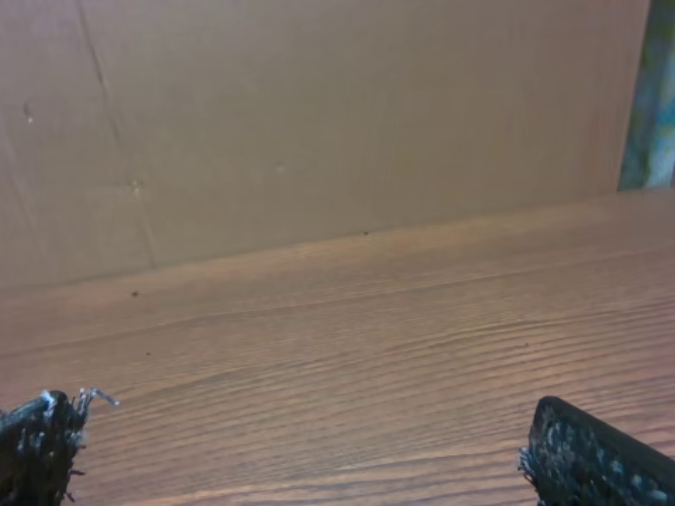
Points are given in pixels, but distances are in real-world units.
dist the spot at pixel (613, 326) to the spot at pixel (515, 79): 0.341 meters
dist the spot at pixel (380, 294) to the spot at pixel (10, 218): 0.500 meters
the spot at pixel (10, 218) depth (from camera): 0.583 meters
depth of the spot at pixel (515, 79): 0.591 meters
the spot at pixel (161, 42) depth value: 0.523 meters
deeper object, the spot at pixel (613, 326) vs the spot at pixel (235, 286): The spot at pixel (235, 286)
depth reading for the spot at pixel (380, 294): 0.497 meters
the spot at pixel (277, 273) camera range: 0.572 meters
